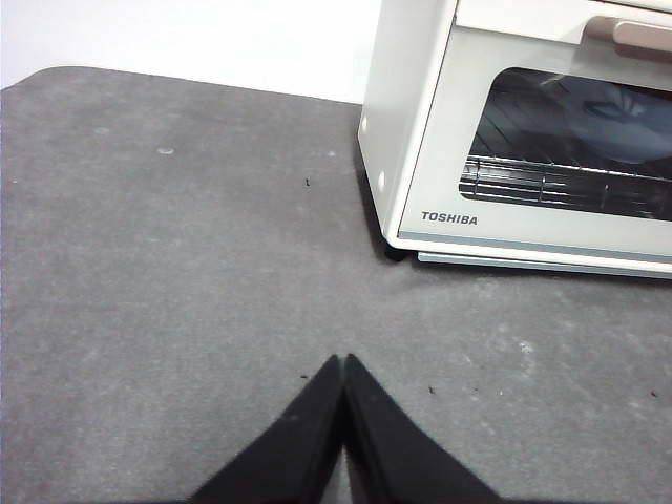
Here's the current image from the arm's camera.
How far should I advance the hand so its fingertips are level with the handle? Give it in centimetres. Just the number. 16.6
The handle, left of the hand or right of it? right
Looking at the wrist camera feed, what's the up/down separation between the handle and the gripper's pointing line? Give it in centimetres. 8.7 up
